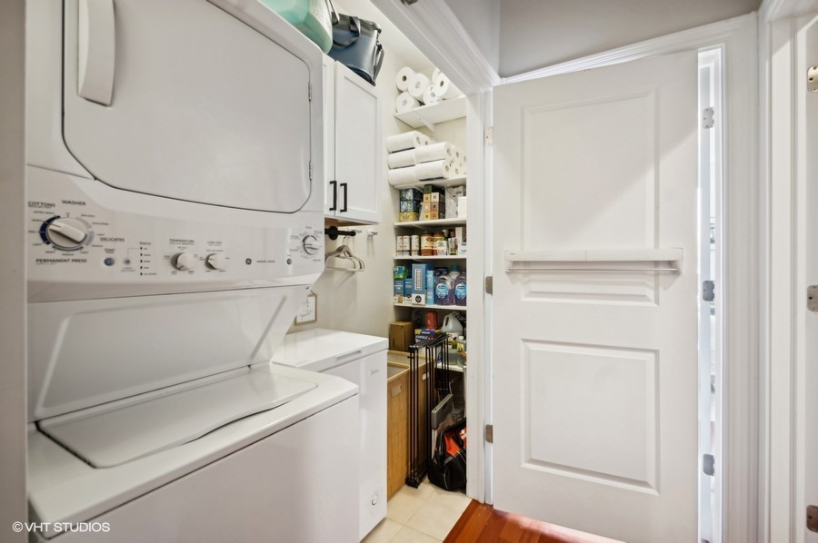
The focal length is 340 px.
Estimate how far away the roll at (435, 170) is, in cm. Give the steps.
Endpoints: (413, 172), (451, 168)
Real size: about 27.5 cm
Size in pixels = sqrt((451 - 413)^2 + (172 - 168)^2) = 38 px
Distance = focal length * real size / size in pixels = 340 * 27.5 / 38 = 246.1 cm
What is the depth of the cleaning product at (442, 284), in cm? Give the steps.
Endpoints: (443, 268), (443, 305)
Real size: about 27.4 cm
Size in pixels = 305 - 268 = 37 px
Distance = focal length * real size / size in pixels = 340 * 27.4 / 37 = 251.8 cm
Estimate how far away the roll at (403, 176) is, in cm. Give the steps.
Endpoints: (387, 180), (415, 176)
Real size: about 21.5 cm
Size in pixels = sqrt((415 - 387)^2 + (180 - 176)^2) = 28 px
Distance = focal length * real size / size in pixels = 340 * 21.5 / 28 = 261.1 cm
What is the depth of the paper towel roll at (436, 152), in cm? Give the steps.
Endpoints: (414, 154), (453, 147)
Real size: about 28.4 cm
Size in pixels = sqrt((453 - 414)^2 + (154 - 147)^2) = 40 px
Distance = focal length * real size / size in pixels = 340 * 28.4 / 40 = 241.4 cm
